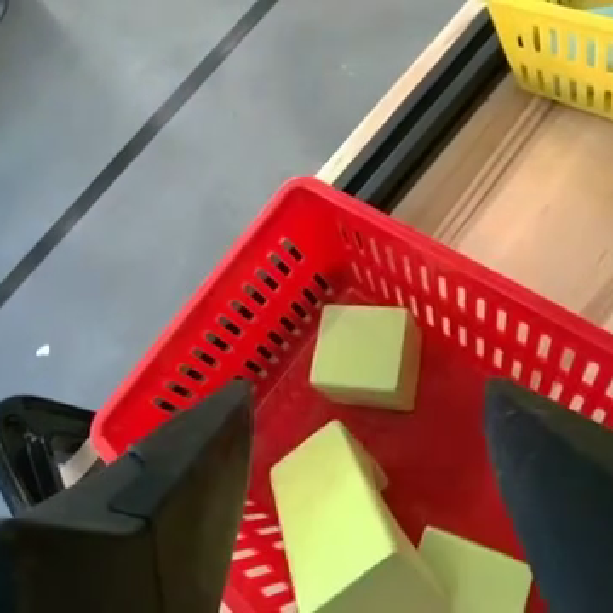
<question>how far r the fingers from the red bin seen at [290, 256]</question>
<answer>~10.2 cm</answer>
